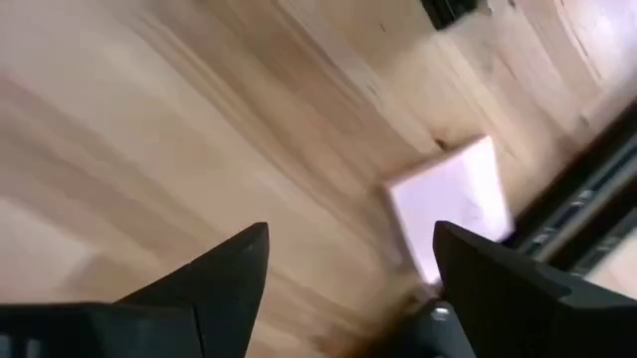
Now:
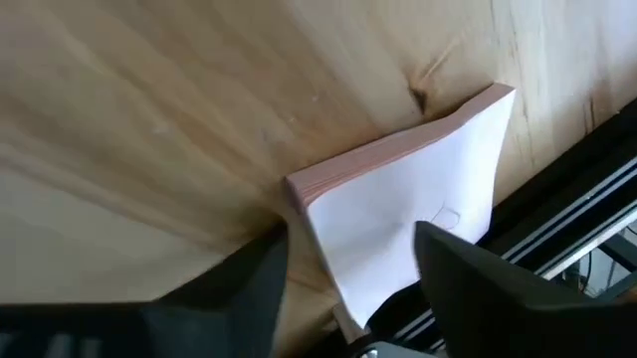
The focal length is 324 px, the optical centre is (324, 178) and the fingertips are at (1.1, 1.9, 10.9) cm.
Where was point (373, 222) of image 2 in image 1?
[429, 209]
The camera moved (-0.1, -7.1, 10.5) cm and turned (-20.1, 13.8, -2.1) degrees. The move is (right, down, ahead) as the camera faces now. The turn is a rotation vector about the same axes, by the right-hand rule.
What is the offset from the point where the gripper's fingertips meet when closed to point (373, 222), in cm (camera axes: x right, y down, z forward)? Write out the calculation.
Same point in image 1: (429, 209)
Lens distortion: small
With the camera's turn undone = (429, 209) rotated by (20.1, -13.8, 2.1) degrees = (349, 97)
Shift in y = 97 - 222 = -125 px
Pixels from centre = 97 - 178 = -81 px
Depth = (focal length · move down - pixels from centre · move ahead) / shift = (324 · (-7.1) - (-81) · 10.5) / (-125) = (-2300.4 - (-850.5)) / (-125) = -1449.9 / (-125) = 11.6 cm
Right of the camera = (x - centre x) · depth / focal length = (373 - 324) · 11.6 / 324 = 1.8 cm
Down from the camera = (y - centre y) · depth / focal length = (222 - 178) · 11.6 / 324 = 1.6 cm
Offset = (right, down, depth) - fingertips = (1.8, 1.6, 11.6) - (1.1, 1.9, 10.9) = (0.7, -0.3, 0.7) cm
Is that point where the fingertips would close? maybe
